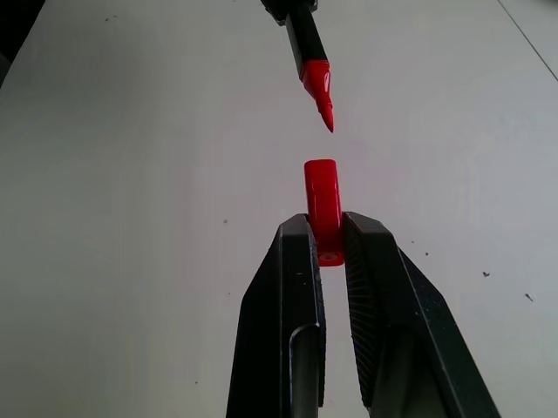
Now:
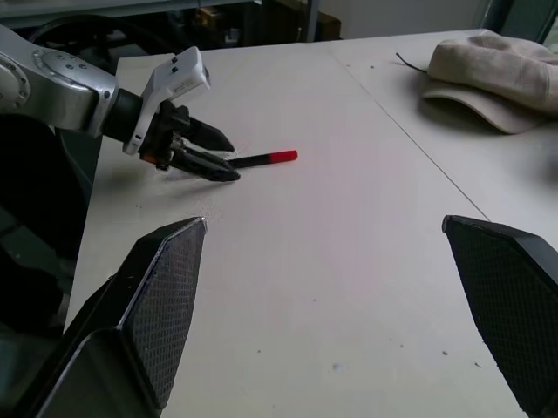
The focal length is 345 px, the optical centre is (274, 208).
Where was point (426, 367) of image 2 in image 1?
[465, 295]
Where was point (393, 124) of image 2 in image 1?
out of view
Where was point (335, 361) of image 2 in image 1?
hidden
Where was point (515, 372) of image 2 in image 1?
on the gripper
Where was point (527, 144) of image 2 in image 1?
out of view
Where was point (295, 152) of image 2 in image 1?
out of view
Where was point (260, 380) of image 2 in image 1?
[222, 266]
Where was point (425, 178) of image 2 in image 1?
[514, 59]
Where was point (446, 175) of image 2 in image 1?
[546, 60]
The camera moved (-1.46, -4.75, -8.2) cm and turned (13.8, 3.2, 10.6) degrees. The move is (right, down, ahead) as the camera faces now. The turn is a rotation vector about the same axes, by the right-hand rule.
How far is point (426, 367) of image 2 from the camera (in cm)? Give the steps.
Match in image 1: (465, 295)
Lens distortion: small
Corrected for the turn = (465, 295) rotated by (-13.8, -3.2, -10.6) degrees = (476, 348)
Disparity in x = 476 - 426 = 50 px
Pixels from centre = 476 - 274 = 202 px
Depth = (focal length * move right - pixels from centre * move ahead) / disparity = (345 * (-1.46) - 202 * (-8.2)) / 50 = (-503.7 - (-1656.4)) / 50 = 1152.7 / 50 = 23.1 cm
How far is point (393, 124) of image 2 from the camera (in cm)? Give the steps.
Match in image 1: out of view, so can't triangulate
Depth: about 46.7 cm
